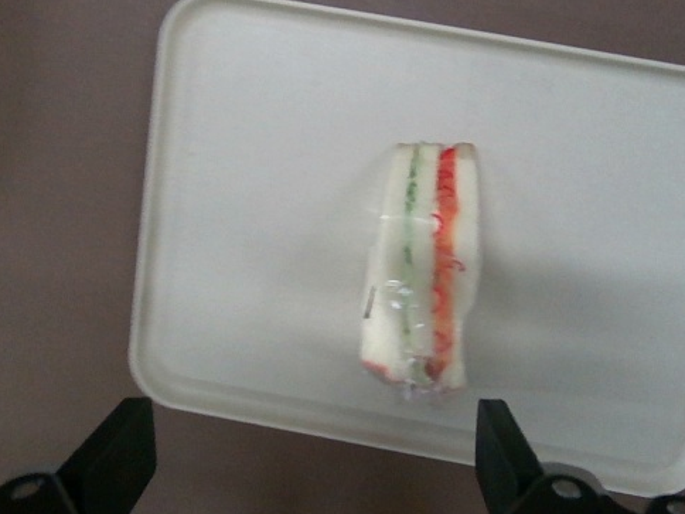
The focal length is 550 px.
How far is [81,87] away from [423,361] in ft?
0.867

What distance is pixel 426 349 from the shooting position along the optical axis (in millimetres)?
296

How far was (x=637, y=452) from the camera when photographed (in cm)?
35.1

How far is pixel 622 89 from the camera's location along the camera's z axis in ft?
1.002

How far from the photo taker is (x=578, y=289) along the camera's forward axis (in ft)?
1.092

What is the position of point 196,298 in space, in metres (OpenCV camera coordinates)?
(-0.094, 0.026, 0.360)

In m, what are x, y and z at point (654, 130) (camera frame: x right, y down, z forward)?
(0.181, -0.073, 0.308)

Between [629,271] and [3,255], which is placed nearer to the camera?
[629,271]

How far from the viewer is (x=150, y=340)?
14.53 inches

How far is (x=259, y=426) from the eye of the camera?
0.375 m

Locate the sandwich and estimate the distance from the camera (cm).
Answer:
(423, 268), 29.2 cm

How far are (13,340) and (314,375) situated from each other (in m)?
0.207

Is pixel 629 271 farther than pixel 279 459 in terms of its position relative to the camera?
No

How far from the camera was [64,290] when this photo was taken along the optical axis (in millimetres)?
369

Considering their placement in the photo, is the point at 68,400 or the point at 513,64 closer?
the point at 513,64

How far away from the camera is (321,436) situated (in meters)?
0.371

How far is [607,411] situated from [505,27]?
245 millimetres

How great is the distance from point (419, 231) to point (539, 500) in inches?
7.78

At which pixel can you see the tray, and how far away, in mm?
(259, 167), 337 mm
